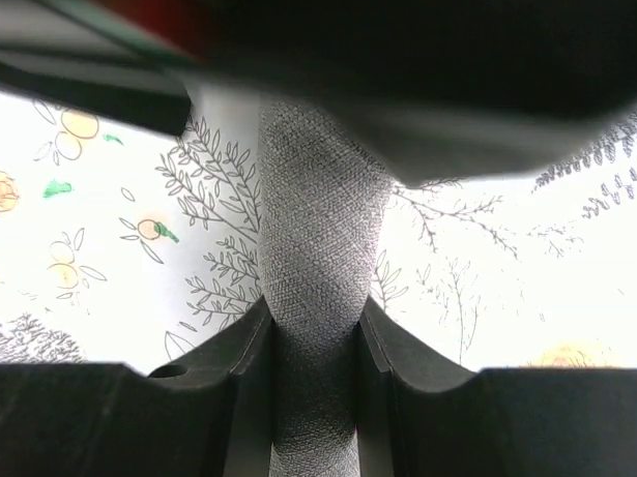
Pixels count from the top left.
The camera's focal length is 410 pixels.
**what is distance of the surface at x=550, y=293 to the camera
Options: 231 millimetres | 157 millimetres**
157 millimetres

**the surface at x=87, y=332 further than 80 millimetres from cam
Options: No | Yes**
Yes

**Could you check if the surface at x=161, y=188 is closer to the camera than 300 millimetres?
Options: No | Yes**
Yes

